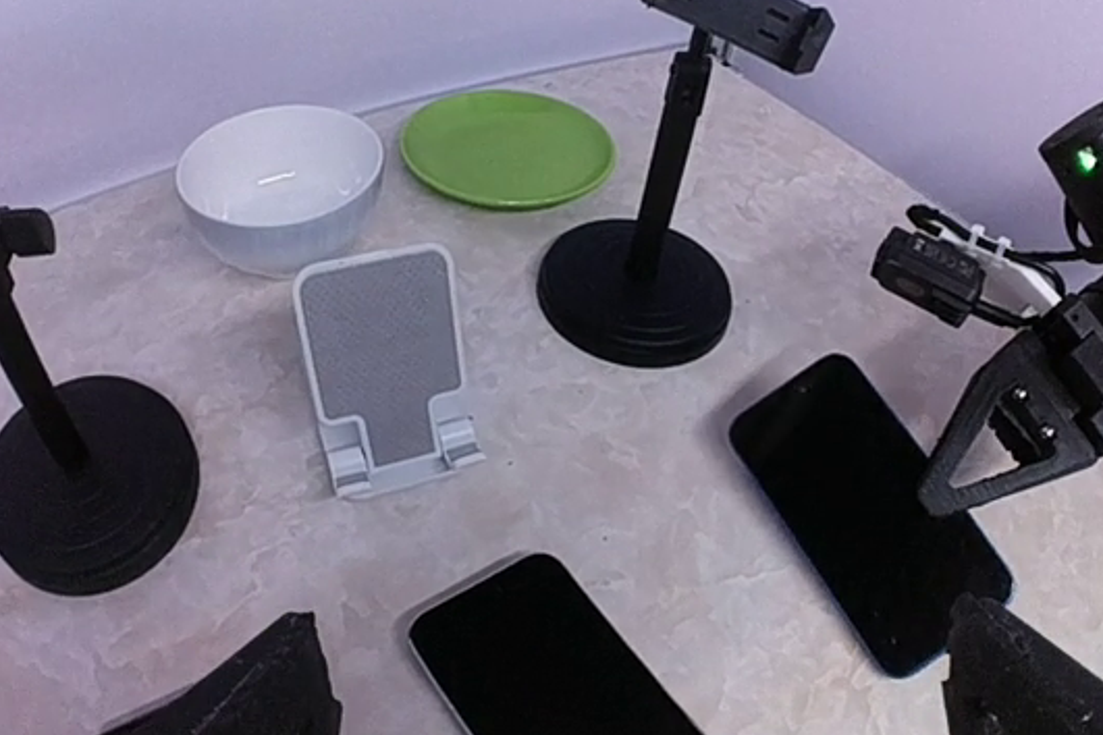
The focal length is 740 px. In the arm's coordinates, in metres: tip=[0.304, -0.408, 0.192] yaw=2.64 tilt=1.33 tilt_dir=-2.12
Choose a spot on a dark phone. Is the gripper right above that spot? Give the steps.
Dark phone: pixel (831, 457)
Going straight down, the gripper lands: below the picture
Offset right in the picture ≈ 0.135 m
Offset up in the picture ≈ 0.176 m
Picture right, in the arm's axes = (cos(yaw), sin(yaw)) = (cos(2.64), sin(2.64)) = (-0.877, 0.481)
Picture up, in the arm's axes = (-sin(yaw), cos(yaw)) = (-0.481, -0.877)
Move = offset right * picture right + offset up * picture up = 0.135 * (-0.877, 0.481) + 0.176 * (-0.481, -0.877) = (-0.203, -0.089) m
Goal = tip + move = (0.304, -0.408) + (-0.203, -0.089) = (0.101, -0.497) m
Distance to move = sqrt((-0.203)^2 + (-0.089)^2) = 0.222 m
Lined up (within 0.02 m)? 0.222 >= 0.02, so no
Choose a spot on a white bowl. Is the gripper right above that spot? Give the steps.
White bowl: pixel (279, 183)
Going straight down, the gripper lands: below the picture
Offset right in the picture ≈ -0.182 m
Offset up in the picture ≈ 0.309 m
Picture right, in the arm's axes = (cos(yaw), sin(yaw)) = (cos(2.64), sin(2.64)) = (-0.877, 0.481)
Picture up, in the arm's axes = (-sin(yaw), cos(yaw)) = (-0.481, -0.877)
Move = offset right * picture right + offset up * picture up = -0.182 * (-0.877, 0.481) + 0.309 * (-0.481, -0.877) = (0.011, -0.359) m
Goal = tip + move = (0.304, -0.408) + (0.011, -0.359) = (0.315, -0.767) m
Distance to move = sqrt(0.011^2 + (-0.359)^2) = 0.359 m
Lined up (within 0.02 m)? 0.359 >= 0.02, so no
